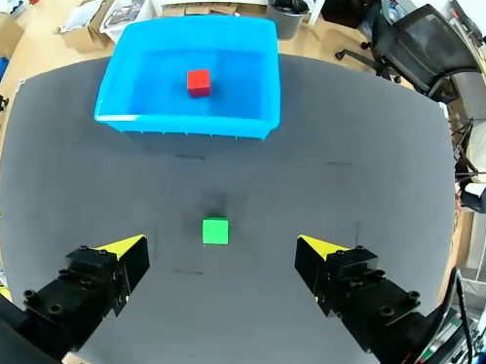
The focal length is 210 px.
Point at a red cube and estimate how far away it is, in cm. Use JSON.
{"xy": [198, 81], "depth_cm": 25.7}
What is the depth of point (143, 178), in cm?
26.9
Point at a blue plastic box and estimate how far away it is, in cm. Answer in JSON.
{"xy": [143, 95], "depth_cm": 28.7}
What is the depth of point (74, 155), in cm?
27.3
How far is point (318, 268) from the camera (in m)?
0.089
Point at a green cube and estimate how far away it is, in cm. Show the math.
Pixel: (215, 234)
Edges: (203, 231), (228, 231)
Apparent size = 228 - 203 = 25 px
Actual size ≈ 3.0 cm
Distance = focal length * actual size / apparent size = 210 * 3.0 / 25 = 25.2 cm
